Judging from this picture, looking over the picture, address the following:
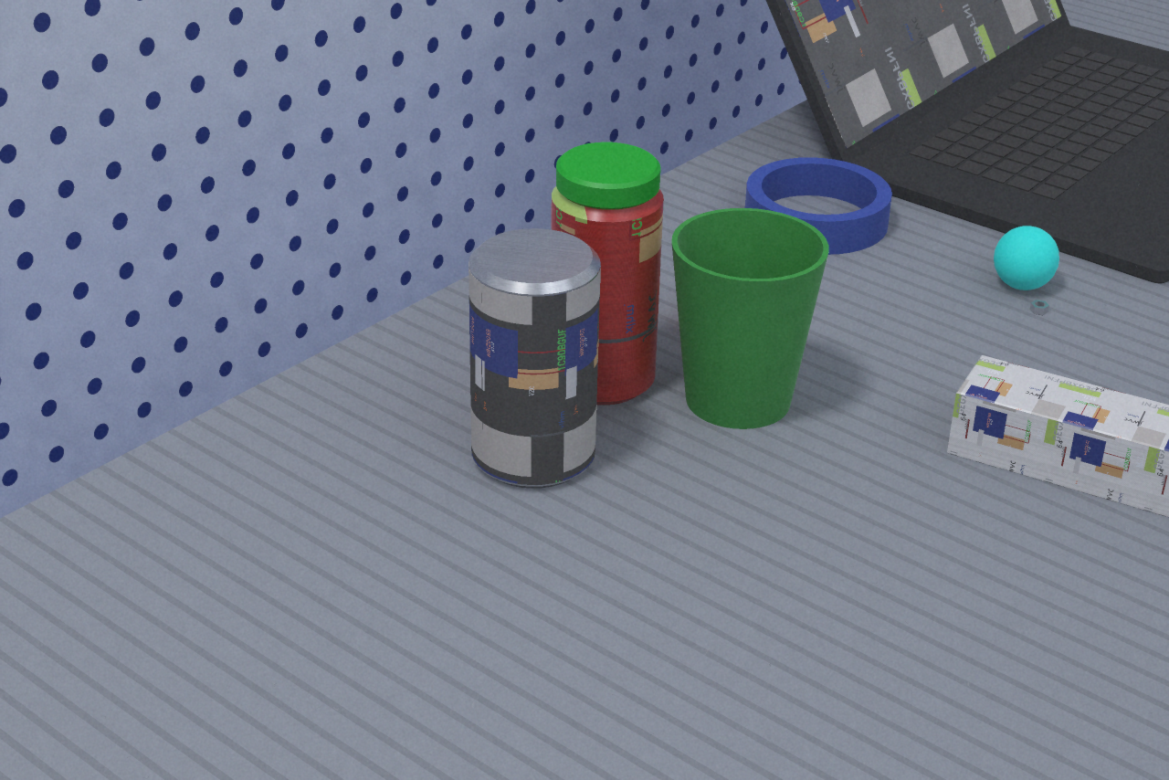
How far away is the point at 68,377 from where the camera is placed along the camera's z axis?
1.185m

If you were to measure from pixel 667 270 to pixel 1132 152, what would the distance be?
1.227ft

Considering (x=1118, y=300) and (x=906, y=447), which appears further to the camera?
(x=1118, y=300)

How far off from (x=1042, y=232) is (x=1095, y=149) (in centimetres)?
19.8

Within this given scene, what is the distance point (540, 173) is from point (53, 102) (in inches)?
19.22

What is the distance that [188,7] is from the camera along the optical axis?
1152mm

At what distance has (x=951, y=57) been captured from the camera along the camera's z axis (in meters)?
1.378

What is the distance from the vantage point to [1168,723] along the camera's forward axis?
813 mm

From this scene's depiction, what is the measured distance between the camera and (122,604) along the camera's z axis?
0.868 metres

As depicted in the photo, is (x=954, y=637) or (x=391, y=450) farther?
(x=391, y=450)

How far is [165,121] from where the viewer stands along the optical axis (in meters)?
1.171

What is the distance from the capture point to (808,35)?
126.3cm

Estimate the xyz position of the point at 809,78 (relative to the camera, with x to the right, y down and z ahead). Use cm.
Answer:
(15.4, -21.4, 125.6)

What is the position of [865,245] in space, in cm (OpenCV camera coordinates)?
(18.2, -9.4, 118.8)

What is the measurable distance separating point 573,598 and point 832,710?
138 millimetres

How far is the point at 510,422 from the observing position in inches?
36.64

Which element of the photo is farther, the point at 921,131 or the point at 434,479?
the point at 921,131
